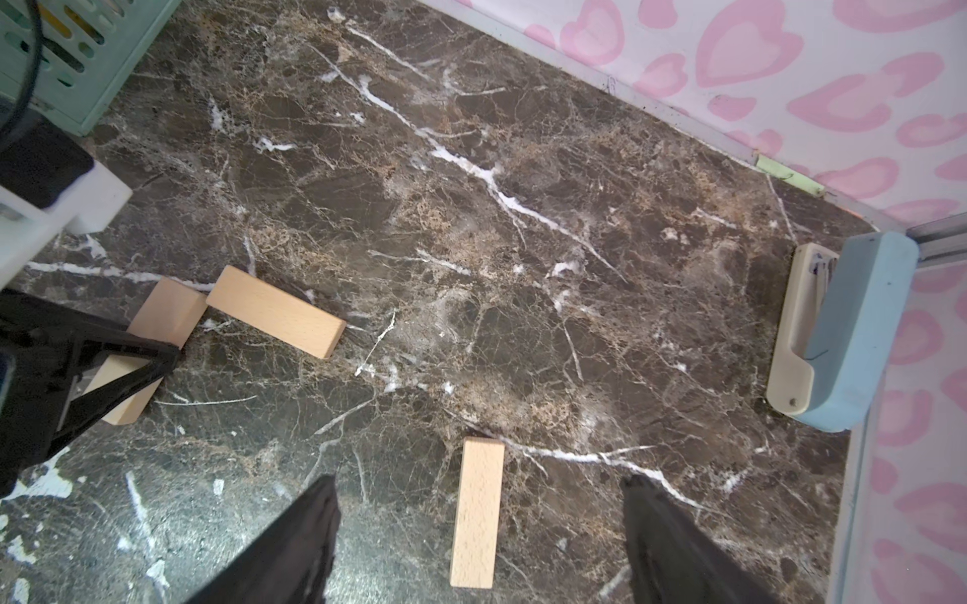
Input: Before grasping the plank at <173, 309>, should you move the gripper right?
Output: Nope.
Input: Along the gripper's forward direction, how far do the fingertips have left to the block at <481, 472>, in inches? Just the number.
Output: 4.1
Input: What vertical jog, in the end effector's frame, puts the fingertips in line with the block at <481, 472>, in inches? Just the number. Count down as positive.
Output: 4.8
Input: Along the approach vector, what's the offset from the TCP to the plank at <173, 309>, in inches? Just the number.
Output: 5.5
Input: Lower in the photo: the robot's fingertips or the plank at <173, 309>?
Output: The robot's fingertips.
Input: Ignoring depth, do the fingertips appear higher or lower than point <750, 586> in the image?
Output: Higher.
